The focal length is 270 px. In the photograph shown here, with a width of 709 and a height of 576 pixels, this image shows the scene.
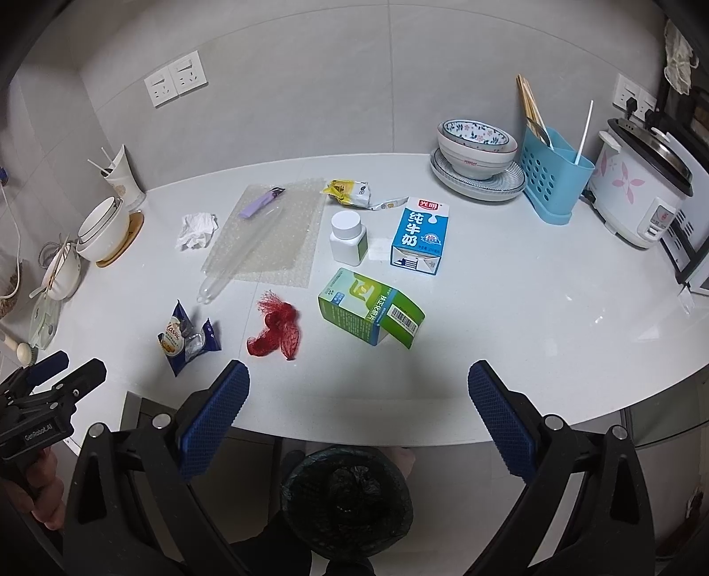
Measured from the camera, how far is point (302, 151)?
21.26 inches

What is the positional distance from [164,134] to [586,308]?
3.025 ft

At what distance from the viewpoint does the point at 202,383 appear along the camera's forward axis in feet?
0.944

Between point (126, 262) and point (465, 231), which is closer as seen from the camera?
point (465, 231)

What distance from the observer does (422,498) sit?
2.503ft

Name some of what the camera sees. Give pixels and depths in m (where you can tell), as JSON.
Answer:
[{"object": "white pill bottle", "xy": [348, 237], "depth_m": 0.329}, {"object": "blue milk carton", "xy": [420, 235], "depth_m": 0.337}, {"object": "rice cooker", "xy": [638, 186]}, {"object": "blue utensil caddy", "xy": [554, 175], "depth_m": 0.337}, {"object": "yellow wrapper", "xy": [350, 192], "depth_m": 0.450}, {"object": "plate", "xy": [496, 190], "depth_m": 0.386}]

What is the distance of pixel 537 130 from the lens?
1.073 ft

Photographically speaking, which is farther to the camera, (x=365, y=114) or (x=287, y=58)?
(x=365, y=114)

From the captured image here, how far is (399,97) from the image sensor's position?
423 millimetres

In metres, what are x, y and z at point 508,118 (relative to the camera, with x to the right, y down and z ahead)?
(0.303, -0.349, 0.421)

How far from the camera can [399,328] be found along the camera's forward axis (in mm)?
277

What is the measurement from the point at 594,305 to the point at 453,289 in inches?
9.37

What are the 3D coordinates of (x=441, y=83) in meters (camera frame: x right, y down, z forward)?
(0.150, -0.382, 0.388)

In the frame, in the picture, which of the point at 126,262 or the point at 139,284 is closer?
the point at 139,284

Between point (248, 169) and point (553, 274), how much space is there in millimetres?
644

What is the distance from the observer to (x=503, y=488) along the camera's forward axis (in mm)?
733

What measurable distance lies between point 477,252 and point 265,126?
487 mm

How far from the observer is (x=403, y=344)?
0.923 ft
